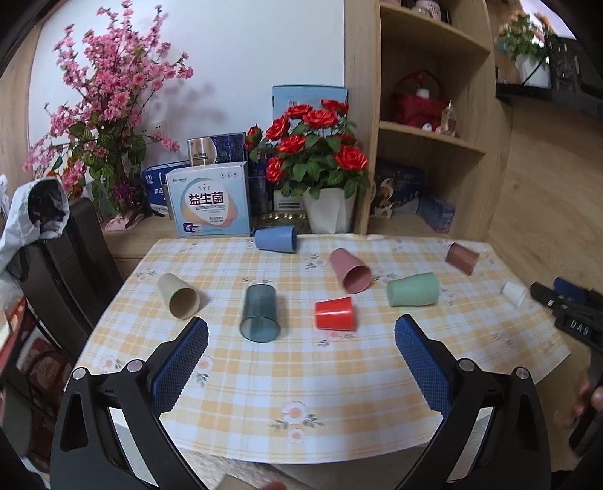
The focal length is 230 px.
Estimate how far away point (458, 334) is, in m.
0.37
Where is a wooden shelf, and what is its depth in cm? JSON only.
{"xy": [430, 143], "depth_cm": 82.7}
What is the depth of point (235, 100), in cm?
75.7
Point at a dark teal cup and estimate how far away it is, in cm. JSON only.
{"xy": [260, 313], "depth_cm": 35.9}
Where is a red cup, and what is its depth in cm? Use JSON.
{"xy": [335, 313], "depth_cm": 37.9}
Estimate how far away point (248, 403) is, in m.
0.28
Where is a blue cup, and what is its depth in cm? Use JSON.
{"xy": [274, 238], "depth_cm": 59.4}
